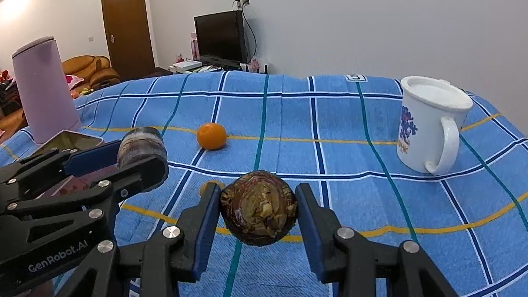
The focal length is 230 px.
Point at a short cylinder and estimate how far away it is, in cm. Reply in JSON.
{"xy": [141, 146], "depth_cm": 14.3}
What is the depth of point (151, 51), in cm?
400.2
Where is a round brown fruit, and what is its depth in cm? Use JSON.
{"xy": [258, 214], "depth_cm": 10.1}
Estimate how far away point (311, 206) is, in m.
0.09
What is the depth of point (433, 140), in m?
0.20
